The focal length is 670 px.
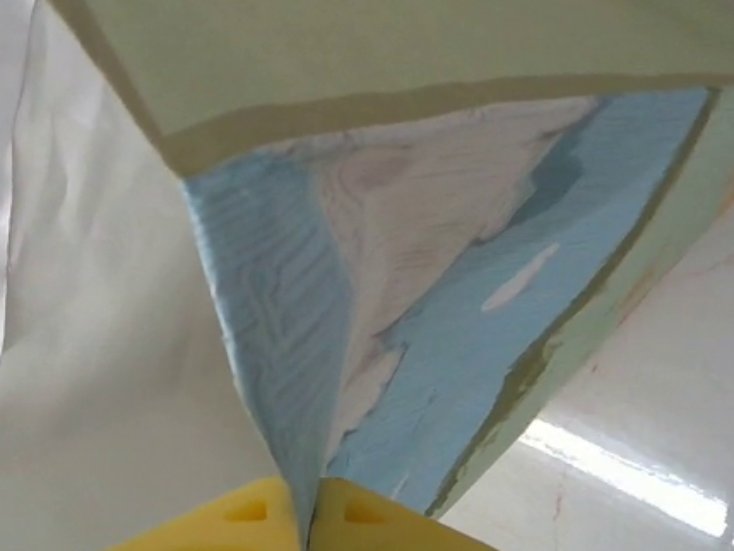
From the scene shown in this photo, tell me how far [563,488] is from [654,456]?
4.8 cm

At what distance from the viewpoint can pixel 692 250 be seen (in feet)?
0.987

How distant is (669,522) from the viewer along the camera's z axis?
0.327 meters

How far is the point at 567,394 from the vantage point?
13.36 inches

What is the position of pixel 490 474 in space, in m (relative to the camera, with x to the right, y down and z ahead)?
(0.065, 0.106, 0.367)

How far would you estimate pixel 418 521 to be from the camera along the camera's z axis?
0.078m

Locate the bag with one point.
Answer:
[471,305]

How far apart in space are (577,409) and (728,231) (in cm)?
10.6

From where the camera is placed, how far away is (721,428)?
309 millimetres

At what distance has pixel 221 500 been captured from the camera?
0.082m

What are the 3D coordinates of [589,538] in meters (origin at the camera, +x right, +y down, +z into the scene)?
(0.110, 0.131, 0.347)

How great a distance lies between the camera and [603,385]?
33.1cm

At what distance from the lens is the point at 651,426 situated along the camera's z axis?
323 millimetres
